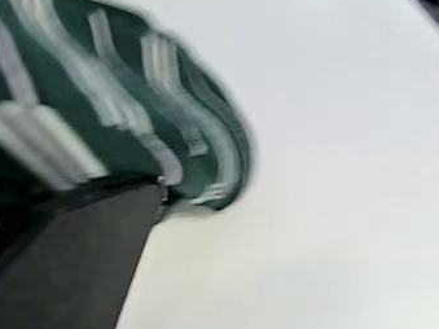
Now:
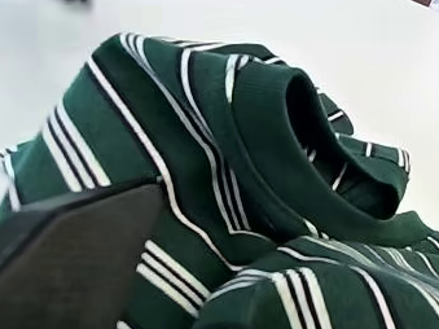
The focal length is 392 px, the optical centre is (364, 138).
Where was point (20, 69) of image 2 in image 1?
out of view
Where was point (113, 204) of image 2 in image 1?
on the gripper
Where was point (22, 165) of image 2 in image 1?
out of view
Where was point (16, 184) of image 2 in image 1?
out of view
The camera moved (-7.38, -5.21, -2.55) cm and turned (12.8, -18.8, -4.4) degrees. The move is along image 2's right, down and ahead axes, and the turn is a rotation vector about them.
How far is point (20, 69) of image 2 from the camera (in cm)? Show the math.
In image 1: out of view, so can't triangulate
Depth ≈ 21.5 cm
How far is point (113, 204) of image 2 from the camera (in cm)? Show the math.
In image 1: it moves with the camera, so can't triangulate
Depth ≈ 7.1 cm
